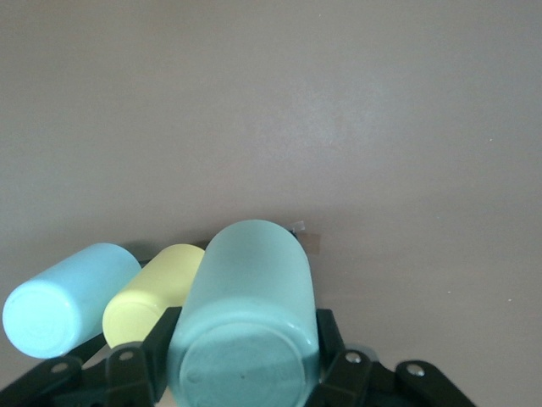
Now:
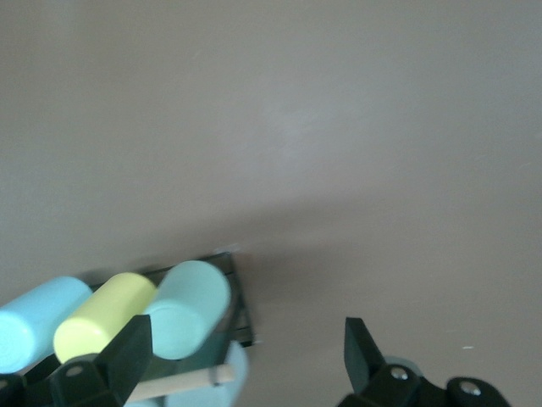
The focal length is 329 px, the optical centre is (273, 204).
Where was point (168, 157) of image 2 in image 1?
[227, 115]
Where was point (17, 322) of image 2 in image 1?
[57, 292]
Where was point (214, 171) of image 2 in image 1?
[280, 134]
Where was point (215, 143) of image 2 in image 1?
[283, 101]
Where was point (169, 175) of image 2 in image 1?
[227, 137]
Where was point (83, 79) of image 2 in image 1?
[133, 21]
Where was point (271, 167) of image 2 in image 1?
[347, 132]
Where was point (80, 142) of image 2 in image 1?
[126, 95]
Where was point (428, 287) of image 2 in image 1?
[523, 281]
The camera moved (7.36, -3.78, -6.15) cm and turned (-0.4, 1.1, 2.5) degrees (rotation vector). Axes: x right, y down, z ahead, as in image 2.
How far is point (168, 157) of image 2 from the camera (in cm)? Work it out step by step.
In image 1: (227, 115)
Lens distortion: small
Without the rotation = (227, 115) rotated by (0.4, -1.1, -2.5) degrees = (217, 115)
Disparity in x = 217 − 168 = 49 px
Pixels from centre = 217 − 273 = -56 px
Depth = (focal length × move right − pixels from centre × move ahead) / disparity = (329 × 7.36 − (-56) × (-6.15)) / 49 = (2421.44 − 344.4) / 49 = 2077.04 / 49 = 42.4 cm
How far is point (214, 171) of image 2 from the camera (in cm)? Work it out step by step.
In image 1: (280, 134)
Lens distortion: small
Without the rotation = (280, 134) rotated by (0.4, -1.1, -2.5) degrees = (271, 132)
Disparity in x = 271 − 214 = 57 px
Pixels from centre = 271 − 273 = -2 px
Depth = (focal length × move right − pixels from centre × move ahead) / disparity = (329 × 7.36 − (-2) × (-6.15)) / 57 = (2421.44 − 12.3) / 57 = 2409.14 / 57 = 42.3 cm
